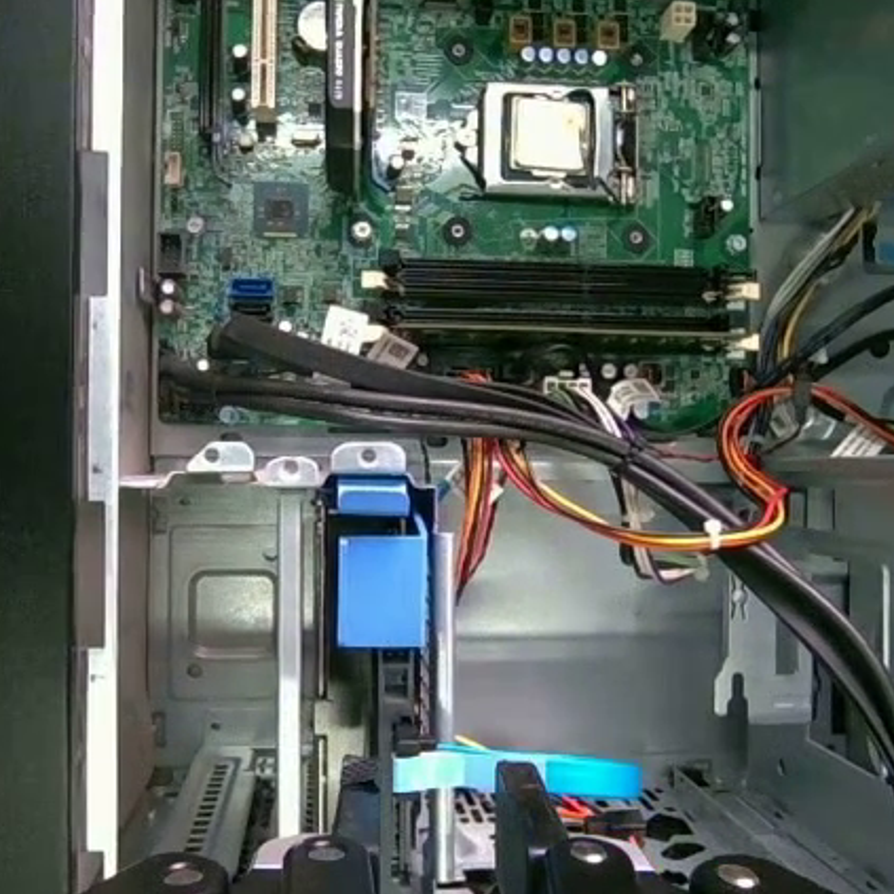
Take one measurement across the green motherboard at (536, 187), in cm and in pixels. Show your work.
True size ≈ 24.5 cm
Edges: (159, 187), (749, 187)
Apparent size = 749 - 159 = 590 px
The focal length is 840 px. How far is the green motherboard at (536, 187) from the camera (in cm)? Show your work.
Distance from the camera = focal length × true size / apparent size = 840 × 24.5 / 590 = 34.9 cm
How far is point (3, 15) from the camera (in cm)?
17.4
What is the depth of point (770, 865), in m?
0.107
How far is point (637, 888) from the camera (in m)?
0.100
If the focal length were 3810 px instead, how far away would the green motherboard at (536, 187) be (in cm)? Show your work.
Distance from the camera = focal length × true size / apparent size = 3810 × 24.5 / 590 = 158.2 cm
